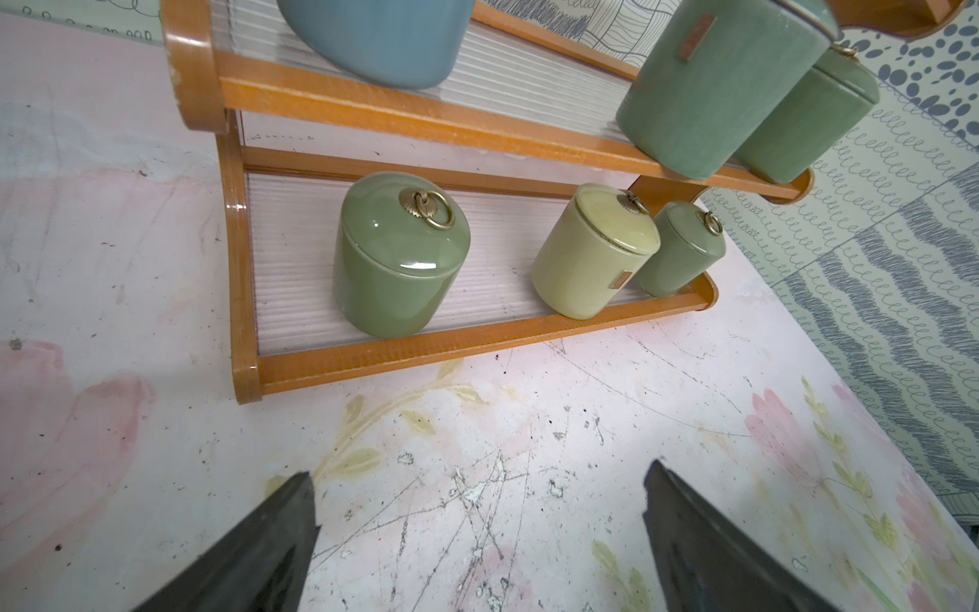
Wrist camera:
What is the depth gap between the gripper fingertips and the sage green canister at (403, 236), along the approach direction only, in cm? The sage green canister at (403, 236): 11 centimetres.
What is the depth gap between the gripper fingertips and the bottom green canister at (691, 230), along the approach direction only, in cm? The bottom green canister at (691, 230): 27 centimetres.
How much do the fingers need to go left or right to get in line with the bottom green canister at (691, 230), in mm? 205 millimetres right or so.
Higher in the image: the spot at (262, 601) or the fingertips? In the image, the fingertips appear higher than the spot at (262, 601).
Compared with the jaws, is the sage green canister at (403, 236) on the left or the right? The sage green canister at (403, 236)? left.
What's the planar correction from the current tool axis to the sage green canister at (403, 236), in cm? The gripper should go 4 centimetres left and 3 centimetres up.
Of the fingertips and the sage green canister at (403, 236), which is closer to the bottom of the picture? The fingertips are closer to the bottom edge than the sage green canister at (403, 236).
